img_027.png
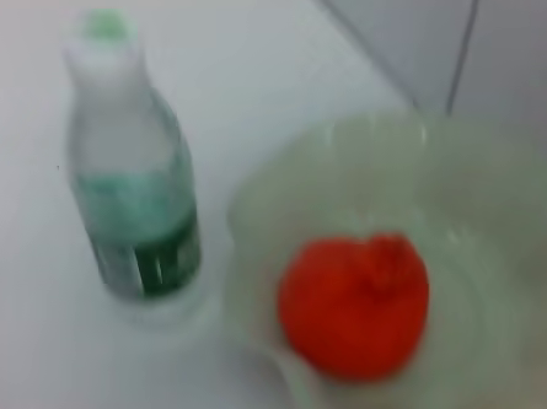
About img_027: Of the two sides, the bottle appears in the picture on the left.
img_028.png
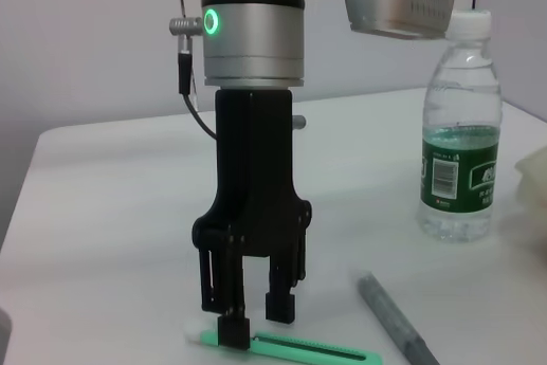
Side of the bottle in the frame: right.
